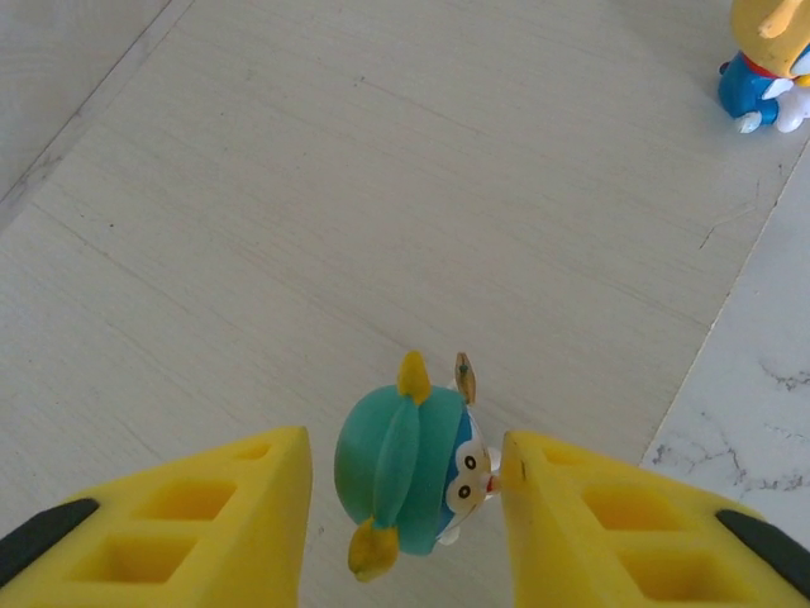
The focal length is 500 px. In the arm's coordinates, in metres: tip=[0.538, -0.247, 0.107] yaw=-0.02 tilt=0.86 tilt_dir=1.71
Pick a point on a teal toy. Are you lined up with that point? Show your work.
Teal toy: pixel (408, 471)
Where the gripper would land if lowered straight down: (408, 456)
Offset right in the picture ≈ 0.003 m
Offset up in the picture ≈ -0.003 m
Picture right, in the arm's axes = (cos(yaw), sin(yaw)) = (cos(-0.02), sin(-0.02)) = (1.000, -0.020)
Picture up, in the arm's axes = (-sin(yaw), cos(yaw)) = (0.020, 1.000)
Move = offset right × picture right + offset up × picture up = 0.003 × (1.000, -0.020) + (-0.003) × (0.020, 1.000) = (0.003, -0.003) m
Goal = tip + move = (0.538, -0.247) + (0.003, -0.003) = (0.541, -0.250) m
Distance to move = √(0.003² + (-0.003)²) = 0.004 m
Lined up (within 0.02 m)? 0.004 < 0.02, so yes
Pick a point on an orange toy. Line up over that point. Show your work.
Orange toy: pixel (763, 57)
Where the gripper would land if lowered straight down: (408, 456)
Offset right in the picture ≈ 0.077 m
Offset up in the picture ≈ 0.082 m
Picture right, in the arm's axes = (cos(yaw), sin(yaw)) = (cos(-0.02), sin(-0.02)) = (1.000, -0.020)
Picture up, in the arm's axes = (-sin(yaw), cos(yaw)) = (0.020, 1.000)
Move = offset right × picture right + offset up × picture up = 0.077 × (1.000, -0.020) + 0.082 × (0.020, 1.000) = (0.079, 0.080) m
Goal = tip + move = (0.538, -0.247) + (0.079, 0.080) = (0.617, -0.167) m
Distance to move = √(0.079² + 0.080²) = 0.112 m
Lined up to begin with (within 0.02 m)? 0.112 ≥ 0.02, so no
